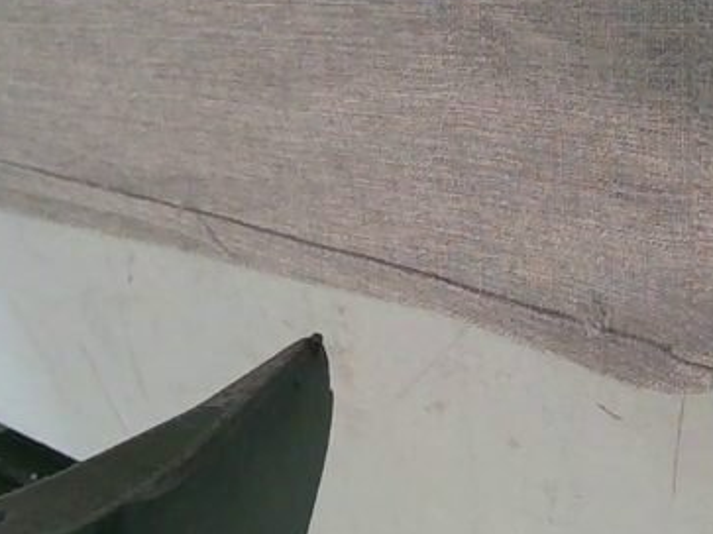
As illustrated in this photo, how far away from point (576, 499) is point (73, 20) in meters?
0.215

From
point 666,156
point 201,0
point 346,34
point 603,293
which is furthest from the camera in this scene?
point 201,0

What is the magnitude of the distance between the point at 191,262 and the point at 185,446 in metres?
0.206

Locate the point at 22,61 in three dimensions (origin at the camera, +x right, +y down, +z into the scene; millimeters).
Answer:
(-112, -71, 320)

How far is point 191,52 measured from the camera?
0.259 m

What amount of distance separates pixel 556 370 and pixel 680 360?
3.6 cm

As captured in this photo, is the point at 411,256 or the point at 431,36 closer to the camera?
the point at 431,36

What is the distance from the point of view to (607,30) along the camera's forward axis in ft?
0.555

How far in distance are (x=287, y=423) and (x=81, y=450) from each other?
32.3 centimetres

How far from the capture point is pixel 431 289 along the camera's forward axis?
0.233 metres

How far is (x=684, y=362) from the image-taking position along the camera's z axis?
0.188 metres

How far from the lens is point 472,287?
0.731 ft

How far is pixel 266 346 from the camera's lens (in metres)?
0.294

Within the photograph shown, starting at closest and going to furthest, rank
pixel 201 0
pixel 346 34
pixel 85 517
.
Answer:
pixel 85 517, pixel 346 34, pixel 201 0

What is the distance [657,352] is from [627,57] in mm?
70

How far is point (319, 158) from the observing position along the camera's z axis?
24.2cm

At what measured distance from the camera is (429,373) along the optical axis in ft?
0.811

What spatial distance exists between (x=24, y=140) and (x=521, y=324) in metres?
0.213

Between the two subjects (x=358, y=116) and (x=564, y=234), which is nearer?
(x=564, y=234)

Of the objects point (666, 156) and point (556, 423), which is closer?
point (666, 156)

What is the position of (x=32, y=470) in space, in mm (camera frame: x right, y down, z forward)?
(-158, 102, 468)

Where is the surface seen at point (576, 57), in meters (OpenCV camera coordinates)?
(0.047, -0.045, 0.177)

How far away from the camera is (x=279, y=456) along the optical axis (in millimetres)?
124
